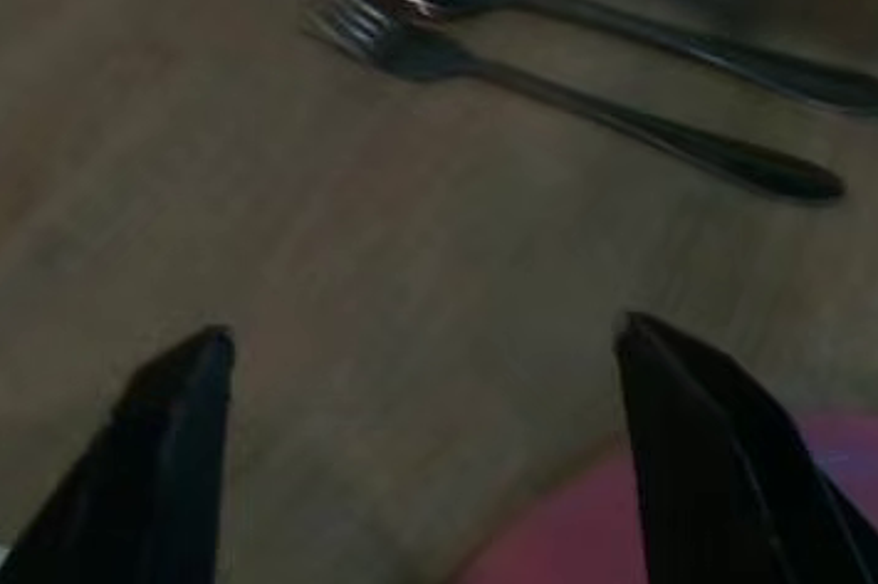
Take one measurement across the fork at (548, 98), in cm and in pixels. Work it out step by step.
Physical size ~ 16.8 cm
Endpoints: (307, 8), (823, 202)
Apparent size = sqrt((823 - 307)**2 + (202 - 8)**2) = 551 px
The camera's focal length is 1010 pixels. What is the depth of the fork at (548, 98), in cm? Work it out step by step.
Depth = focal length * physical size / apparent size = 1010 * 16.8 / 551 = 30.8 cm
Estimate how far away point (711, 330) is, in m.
0.251
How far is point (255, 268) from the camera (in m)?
0.276
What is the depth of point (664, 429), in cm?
9.7
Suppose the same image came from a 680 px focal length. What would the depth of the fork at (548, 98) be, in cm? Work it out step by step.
Depth = focal length * physical size / apparent size = 680 * 16.8 / 551 = 20.7 cm
